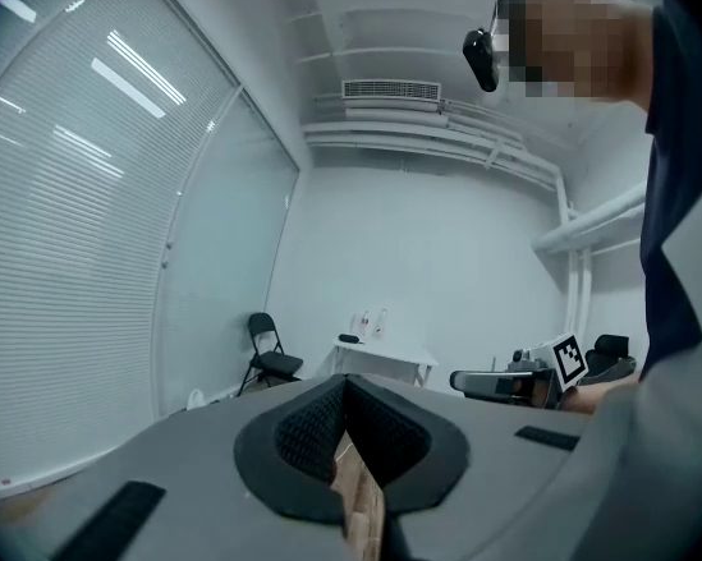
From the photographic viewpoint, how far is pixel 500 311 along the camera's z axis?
177.0 centimetres

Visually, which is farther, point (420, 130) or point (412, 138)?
point (412, 138)

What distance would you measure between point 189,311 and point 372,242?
68.59 inches

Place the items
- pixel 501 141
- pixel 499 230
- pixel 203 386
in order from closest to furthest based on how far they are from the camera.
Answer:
1. pixel 203 386
2. pixel 501 141
3. pixel 499 230

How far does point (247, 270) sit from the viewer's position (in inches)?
60.96

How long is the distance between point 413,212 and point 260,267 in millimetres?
1703

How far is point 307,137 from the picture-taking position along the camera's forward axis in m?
1.91

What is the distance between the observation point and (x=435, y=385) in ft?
5.87

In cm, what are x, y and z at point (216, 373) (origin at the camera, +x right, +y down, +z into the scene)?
(-109.9, 77.5, 129.9)

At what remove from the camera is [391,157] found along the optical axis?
7.080ft

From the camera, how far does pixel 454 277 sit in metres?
1.88

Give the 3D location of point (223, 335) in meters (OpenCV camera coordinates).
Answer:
(-1.030, 0.449, 1.353)

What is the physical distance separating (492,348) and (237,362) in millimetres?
2567

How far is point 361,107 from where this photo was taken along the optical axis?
5.231ft

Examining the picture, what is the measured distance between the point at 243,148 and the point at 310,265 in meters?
1.28

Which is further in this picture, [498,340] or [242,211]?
[498,340]

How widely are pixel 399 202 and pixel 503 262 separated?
134.1 centimetres

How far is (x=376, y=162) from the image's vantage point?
2173 millimetres

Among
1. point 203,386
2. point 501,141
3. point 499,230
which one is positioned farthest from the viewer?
point 499,230

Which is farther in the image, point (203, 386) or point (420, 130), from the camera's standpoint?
point (420, 130)

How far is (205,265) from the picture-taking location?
1.11 metres

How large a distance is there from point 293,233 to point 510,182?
110.13 inches

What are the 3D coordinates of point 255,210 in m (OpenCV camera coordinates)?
(-0.823, -0.608, 1.498)
